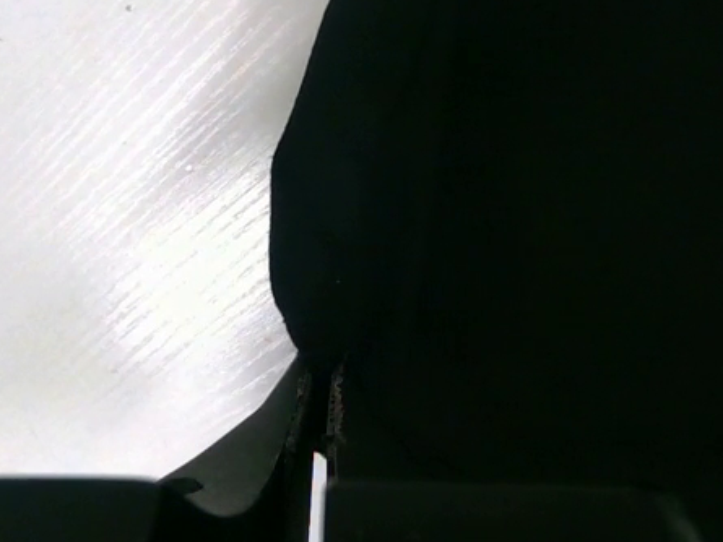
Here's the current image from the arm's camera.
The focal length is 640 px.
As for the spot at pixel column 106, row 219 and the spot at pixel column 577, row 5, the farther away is the spot at pixel column 106, row 219.
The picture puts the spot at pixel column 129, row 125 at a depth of 179 mm.
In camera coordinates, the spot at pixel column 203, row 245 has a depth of 189 mm.
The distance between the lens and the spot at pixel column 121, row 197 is 185 mm.
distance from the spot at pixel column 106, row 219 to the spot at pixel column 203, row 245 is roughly 30 mm
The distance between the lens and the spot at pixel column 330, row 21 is 168 mm.
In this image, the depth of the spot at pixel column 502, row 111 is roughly 170 mm.
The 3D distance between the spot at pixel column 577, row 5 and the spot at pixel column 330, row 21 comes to 62 mm.
